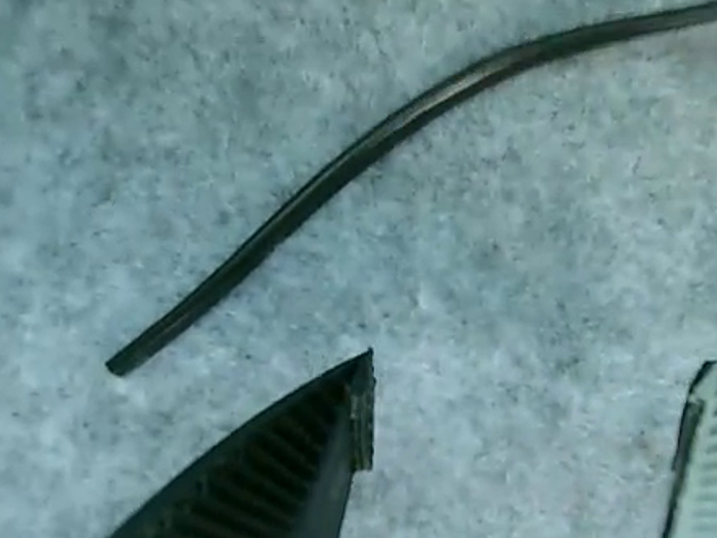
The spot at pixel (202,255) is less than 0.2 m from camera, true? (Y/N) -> Y.
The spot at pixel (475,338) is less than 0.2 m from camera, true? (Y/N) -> Y.
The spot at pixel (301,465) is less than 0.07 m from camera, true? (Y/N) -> N.
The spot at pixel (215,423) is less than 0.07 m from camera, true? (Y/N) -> N.
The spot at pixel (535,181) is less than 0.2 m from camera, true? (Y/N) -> Y.
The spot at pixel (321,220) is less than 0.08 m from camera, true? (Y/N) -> N.
